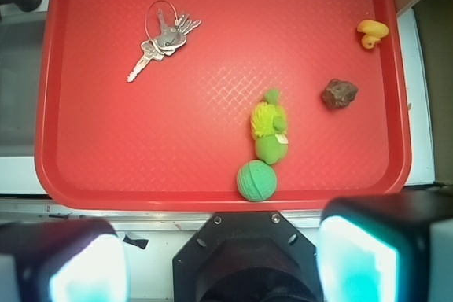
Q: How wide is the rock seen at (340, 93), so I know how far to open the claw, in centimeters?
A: Roughly 3.1 cm.
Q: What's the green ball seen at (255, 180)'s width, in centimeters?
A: Somewhere near 3.9 cm.
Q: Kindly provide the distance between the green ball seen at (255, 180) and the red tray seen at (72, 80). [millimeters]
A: 235 mm
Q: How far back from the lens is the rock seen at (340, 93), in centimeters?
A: 26.5 cm, roughly.
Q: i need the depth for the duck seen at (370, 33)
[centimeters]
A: I'd estimate 28.7 cm.
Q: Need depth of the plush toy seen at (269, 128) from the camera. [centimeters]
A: I'd estimate 25.5 cm.
